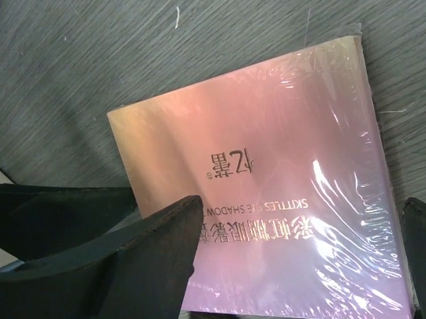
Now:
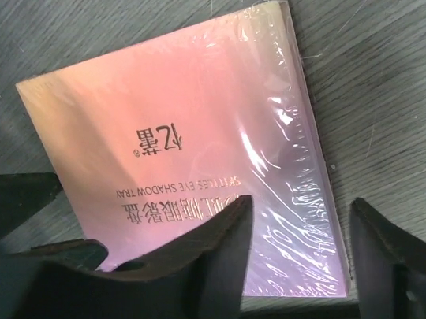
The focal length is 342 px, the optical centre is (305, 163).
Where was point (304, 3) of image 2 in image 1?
[394, 63]
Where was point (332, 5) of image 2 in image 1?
[421, 67]
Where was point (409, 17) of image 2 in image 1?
out of view
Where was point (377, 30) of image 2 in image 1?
out of view
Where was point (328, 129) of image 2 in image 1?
[404, 179]
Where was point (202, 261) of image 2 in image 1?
on the gripper
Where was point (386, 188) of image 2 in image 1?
out of view
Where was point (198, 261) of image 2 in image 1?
on the gripper
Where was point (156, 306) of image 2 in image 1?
on the gripper
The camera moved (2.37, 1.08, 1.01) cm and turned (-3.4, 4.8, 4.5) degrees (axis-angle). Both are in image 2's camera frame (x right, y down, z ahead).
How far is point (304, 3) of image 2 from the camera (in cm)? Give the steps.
Match in image 1: (394, 63)
Lens distortion: small
With the camera's turn undone = (394, 63) rotated by (3.4, -4.8, -4.5) degrees = (357, 37)
Disparity in x = 357 - 304 = 53 px
Pixels from centre = 357 - 305 = 52 px
Depth = (focal length · move right - pixels from centre · move ahead) / disparity = (342 · 2.37 - 52 · 1.01) / 53 = (810.54 - 52.52) / 53 = 758.02 / 53 = 14.3 cm
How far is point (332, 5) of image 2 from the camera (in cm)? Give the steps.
Match in image 1: (421, 67)
Lens distortion: small
With the camera's turn undone = (421, 67) rotated by (3.4, -4.8, -4.5) degrees = (383, 40)
Disparity in x = 383 - 332 = 51 px
Pixels from centre = 383 - 305 = 78 px
Depth = (focal length · move right - pixels from centre · move ahead) / disparity = (342 · 2.37 - 78 · 1.01) / 51 = (810.54 - 78.78) / 51 = 731.76 / 51 = 14.3 cm
